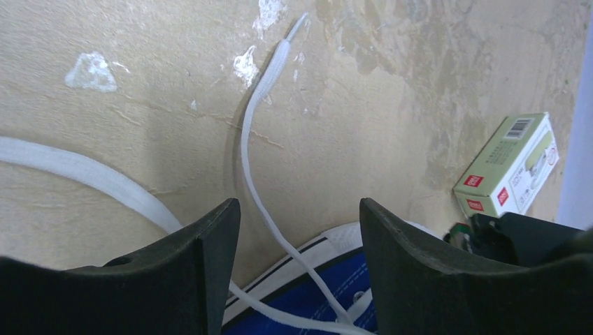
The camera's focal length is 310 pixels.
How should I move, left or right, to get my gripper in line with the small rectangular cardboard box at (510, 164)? right
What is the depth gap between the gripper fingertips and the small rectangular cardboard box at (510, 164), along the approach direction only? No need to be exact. 3 in
